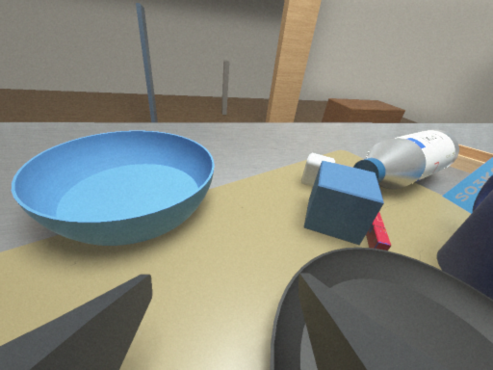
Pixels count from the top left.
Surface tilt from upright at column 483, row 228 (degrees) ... 0
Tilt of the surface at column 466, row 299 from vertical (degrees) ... 51
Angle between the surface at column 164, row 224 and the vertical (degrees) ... 20
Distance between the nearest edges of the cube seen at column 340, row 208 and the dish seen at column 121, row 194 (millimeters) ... 88
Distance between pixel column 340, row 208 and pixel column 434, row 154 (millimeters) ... 174
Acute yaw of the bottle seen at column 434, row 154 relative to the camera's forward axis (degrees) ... 54
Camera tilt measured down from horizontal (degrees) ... 34
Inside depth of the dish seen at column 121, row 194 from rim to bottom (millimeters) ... 35
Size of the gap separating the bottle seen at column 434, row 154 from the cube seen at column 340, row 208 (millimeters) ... 27
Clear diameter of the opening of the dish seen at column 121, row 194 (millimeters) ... 146
